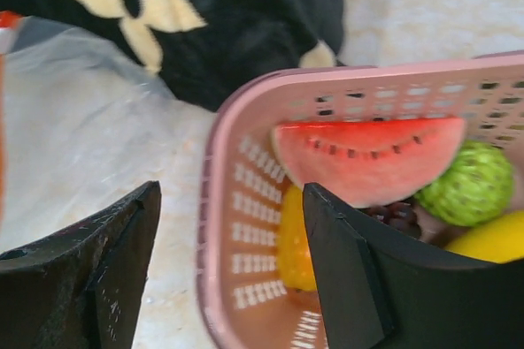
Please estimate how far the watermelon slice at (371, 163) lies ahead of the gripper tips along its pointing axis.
roughly 8.8 centimetres
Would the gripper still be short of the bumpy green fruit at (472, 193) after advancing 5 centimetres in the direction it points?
yes
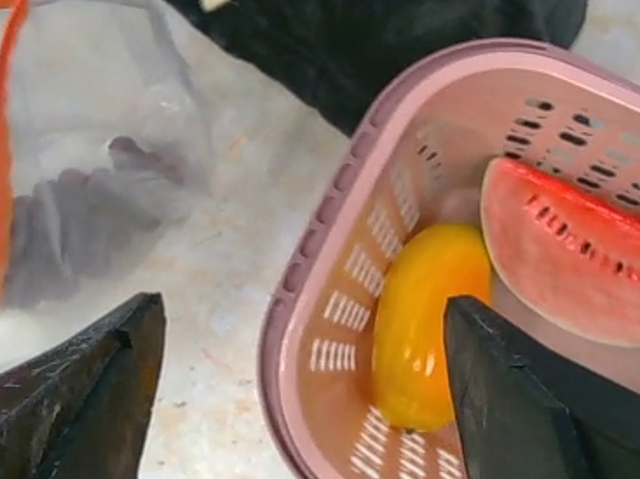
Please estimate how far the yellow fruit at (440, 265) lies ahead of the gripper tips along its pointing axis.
roughly 13.4 centimetres
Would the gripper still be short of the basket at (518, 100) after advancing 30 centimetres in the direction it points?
no
